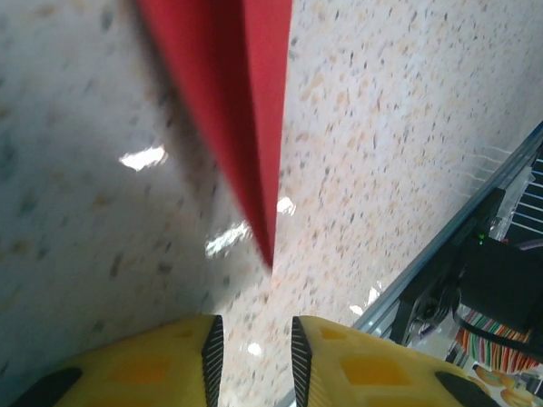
range to the red paper located at x=221, y=34 from gripper tips - 7 cm
